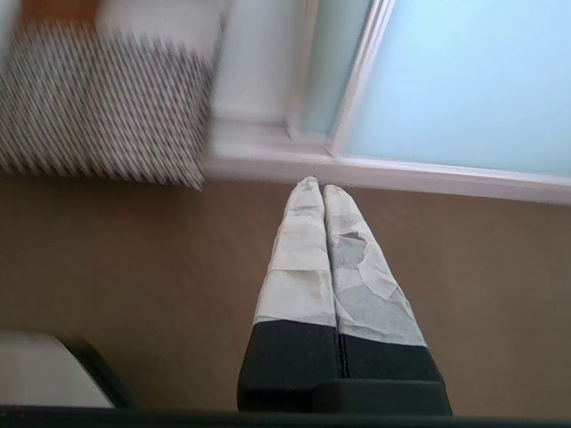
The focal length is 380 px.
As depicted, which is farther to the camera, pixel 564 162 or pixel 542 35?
pixel 564 162

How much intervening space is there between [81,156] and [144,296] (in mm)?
262

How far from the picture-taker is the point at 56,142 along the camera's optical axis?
606 millimetres

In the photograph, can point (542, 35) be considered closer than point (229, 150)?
Yes

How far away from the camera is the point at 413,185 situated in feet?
2.679

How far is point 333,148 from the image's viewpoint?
71.4 centimetres

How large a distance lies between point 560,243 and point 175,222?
844 mm

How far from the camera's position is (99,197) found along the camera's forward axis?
0.743 meters

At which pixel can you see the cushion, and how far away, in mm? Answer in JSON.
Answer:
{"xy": [81, 107], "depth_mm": 615}

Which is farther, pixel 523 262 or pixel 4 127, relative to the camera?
pixel 523 262

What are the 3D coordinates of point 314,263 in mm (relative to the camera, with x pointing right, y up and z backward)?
(7, -11, -89)

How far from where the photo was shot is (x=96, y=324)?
0.660 metres

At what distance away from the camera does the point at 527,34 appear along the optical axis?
464 millimetres

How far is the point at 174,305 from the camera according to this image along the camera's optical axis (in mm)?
689

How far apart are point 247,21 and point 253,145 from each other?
0.280 m

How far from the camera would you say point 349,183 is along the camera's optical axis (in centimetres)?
82.4

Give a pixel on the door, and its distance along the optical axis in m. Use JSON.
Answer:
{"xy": [497, 84], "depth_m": 0.542}

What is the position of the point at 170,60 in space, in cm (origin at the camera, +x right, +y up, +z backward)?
(-19.4, 26.0, -65.1)

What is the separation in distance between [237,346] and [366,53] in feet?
1.700
